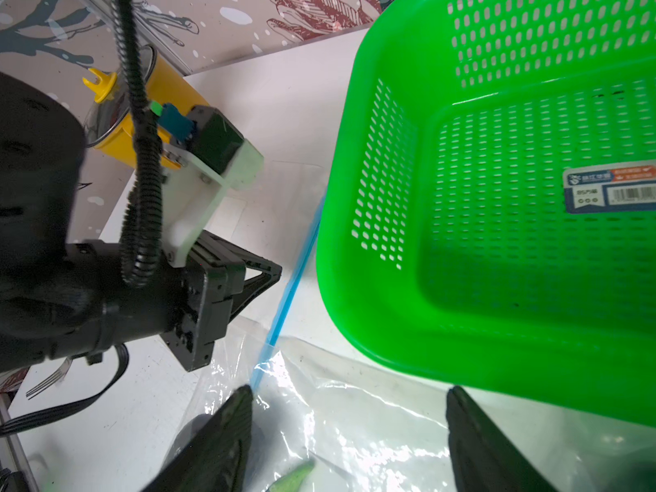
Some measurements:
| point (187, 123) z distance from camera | 166mm |
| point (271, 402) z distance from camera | 270mm |
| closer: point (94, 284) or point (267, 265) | point (94, 284) |
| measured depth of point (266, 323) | 305mm |
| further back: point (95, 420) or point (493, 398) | point (95, 420) |
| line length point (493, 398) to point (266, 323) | 218mm |
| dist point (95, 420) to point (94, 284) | 376mm |
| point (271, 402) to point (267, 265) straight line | 124mm |
